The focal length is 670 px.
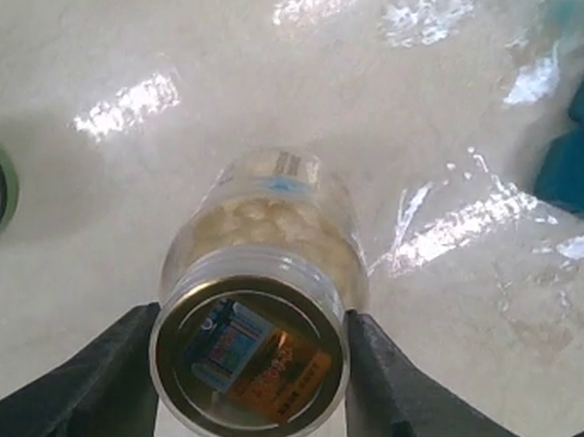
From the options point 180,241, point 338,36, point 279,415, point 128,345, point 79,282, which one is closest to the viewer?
point 128,345

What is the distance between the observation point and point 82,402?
0.290 ft

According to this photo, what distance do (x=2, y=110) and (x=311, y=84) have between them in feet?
0.409

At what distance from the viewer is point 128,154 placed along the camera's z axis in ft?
0.875

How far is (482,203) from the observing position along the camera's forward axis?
264 mm

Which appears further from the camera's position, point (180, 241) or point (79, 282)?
point (79, 282)

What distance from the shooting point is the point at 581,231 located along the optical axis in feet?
0.868

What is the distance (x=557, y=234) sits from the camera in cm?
26.5

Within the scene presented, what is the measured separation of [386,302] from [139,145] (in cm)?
11.8

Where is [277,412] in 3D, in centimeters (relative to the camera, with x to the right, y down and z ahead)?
(-0.3, 3.9, 13.6)

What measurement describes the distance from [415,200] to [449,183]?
0.049 feet

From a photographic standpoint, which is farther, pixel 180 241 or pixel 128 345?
pixel 180 241

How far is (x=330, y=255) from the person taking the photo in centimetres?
15.2

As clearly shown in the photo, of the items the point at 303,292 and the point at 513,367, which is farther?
the point at 513,367

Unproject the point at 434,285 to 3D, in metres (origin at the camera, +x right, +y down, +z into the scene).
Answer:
(0.058, 0.027, 0.271)

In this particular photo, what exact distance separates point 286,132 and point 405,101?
48 mm

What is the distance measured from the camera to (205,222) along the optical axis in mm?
157

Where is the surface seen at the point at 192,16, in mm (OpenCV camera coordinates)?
(-39, -78, 257)

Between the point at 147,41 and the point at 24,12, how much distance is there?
5.0 cm

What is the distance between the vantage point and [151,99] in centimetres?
26.3

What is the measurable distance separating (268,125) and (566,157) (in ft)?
0.363

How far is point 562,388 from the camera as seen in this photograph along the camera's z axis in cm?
27.6

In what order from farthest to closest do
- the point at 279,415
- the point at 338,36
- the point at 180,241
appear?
the point at 338,36
the point at 180,241
the point at 279,415
